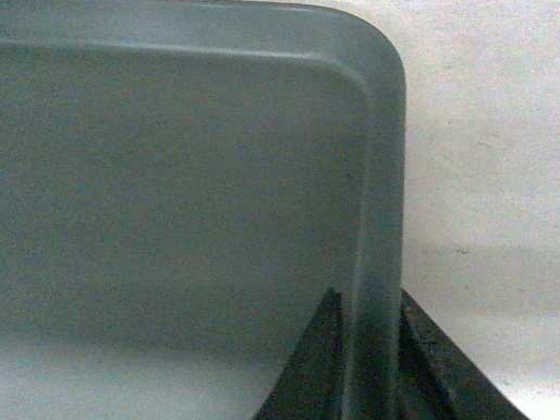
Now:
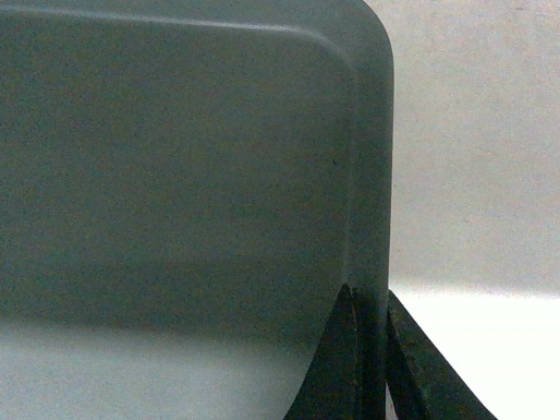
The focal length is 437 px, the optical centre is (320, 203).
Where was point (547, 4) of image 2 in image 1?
out of view
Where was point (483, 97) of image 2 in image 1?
[463, 49]
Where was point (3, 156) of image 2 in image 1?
out of view
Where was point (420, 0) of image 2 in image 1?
out of view
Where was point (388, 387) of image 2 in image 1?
on the gripper
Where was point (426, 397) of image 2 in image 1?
on the gripper
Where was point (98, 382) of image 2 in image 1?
out of view
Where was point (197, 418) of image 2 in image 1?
out of view
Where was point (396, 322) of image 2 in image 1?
on the gripper
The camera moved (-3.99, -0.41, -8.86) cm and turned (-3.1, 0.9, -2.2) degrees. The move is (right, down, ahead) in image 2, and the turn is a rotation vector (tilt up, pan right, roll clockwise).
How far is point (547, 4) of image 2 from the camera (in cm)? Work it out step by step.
Same point in image 1: out of view, so can't triangulate
Depth by eye ≈ 28.4 cm
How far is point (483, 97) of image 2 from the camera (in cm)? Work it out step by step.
Same point in image 1: (463, 49)
Lens distortion: small
Corrected for the turn = (463, 49) rotated by (3.1, -0.9, 2.2) degrees = (465, 28)
Disparity in y = 28 - 97 = -69 px
Pixels from centre = 28 - 203 = -175 px
Depth = (focal length × move down - pixels from centre × move ahead) / disparity = (437 × (-0.41) - (-175) × (-8.86)) / (-69) = (-179.17 - 1550.5) / (-69) = -1729.67 / (-69) = 25.1 cm
